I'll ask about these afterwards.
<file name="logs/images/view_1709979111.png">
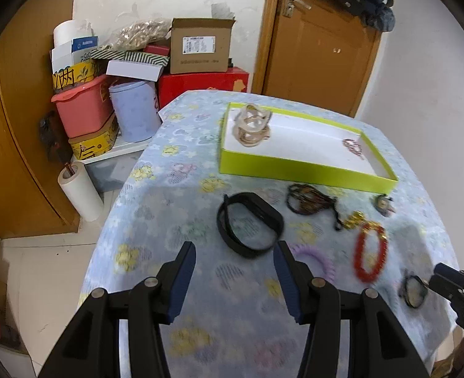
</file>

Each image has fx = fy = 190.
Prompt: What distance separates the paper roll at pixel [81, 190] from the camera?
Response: 0.570 m

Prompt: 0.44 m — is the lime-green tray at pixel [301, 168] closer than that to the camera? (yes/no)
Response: yes

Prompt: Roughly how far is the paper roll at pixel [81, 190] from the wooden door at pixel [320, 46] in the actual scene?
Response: 1.376 m

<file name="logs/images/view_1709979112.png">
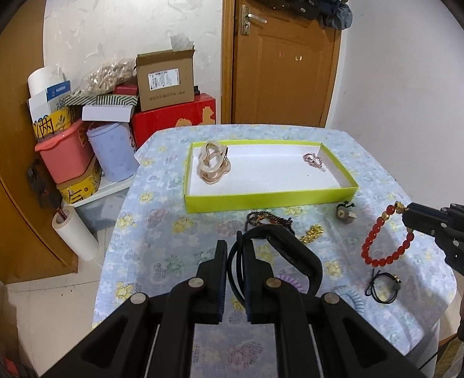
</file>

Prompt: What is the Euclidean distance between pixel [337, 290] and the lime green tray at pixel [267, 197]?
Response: 0.152 m

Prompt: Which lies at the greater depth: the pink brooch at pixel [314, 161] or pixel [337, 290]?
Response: the pink brooch at pixel [314, 161]

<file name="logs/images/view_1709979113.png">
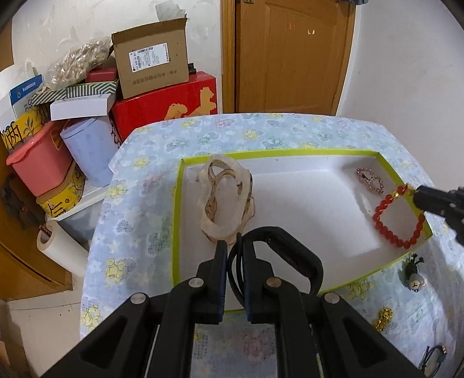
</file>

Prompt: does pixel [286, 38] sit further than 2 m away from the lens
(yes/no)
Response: no

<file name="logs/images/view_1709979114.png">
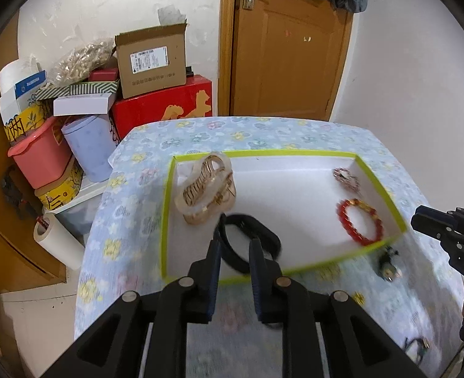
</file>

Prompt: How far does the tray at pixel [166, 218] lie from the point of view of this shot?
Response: 0.167 m

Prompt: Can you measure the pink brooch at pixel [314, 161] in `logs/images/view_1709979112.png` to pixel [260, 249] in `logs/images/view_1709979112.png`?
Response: 0.235 m

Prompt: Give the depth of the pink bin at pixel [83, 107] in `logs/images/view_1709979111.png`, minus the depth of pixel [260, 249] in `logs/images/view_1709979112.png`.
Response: 0.270 m

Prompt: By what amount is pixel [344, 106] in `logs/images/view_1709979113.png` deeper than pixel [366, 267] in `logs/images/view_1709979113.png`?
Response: 1.065 m

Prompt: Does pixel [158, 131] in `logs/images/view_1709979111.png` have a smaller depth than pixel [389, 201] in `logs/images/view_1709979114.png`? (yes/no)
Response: no

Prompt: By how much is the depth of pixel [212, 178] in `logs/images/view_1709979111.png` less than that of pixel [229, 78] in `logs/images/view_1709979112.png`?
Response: 0.688 m

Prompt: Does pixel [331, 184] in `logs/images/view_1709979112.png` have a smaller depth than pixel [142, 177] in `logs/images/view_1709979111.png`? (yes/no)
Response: no

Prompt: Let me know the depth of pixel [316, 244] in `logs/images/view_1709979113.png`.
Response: 0.160 m

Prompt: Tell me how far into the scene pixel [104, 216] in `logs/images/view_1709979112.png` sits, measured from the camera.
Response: 0.760 m

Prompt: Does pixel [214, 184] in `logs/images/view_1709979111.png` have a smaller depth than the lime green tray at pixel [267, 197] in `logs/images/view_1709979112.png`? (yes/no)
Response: yes

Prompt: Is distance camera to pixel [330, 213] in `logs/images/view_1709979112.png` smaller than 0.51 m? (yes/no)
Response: yes

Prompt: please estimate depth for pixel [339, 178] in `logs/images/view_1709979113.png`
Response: 0.217 m

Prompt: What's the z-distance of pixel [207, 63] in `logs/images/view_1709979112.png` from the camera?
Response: 0.818 m

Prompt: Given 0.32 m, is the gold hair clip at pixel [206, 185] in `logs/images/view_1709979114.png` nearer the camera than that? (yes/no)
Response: yes

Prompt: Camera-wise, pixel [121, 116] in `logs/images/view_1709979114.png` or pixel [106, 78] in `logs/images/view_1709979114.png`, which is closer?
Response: pixel [106, 78] in `logs/images/view_1709979114.png`

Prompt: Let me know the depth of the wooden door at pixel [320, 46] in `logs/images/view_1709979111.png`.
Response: 0.762 m

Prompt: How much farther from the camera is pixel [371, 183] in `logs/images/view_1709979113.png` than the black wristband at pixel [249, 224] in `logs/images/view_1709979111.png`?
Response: 0.028 m

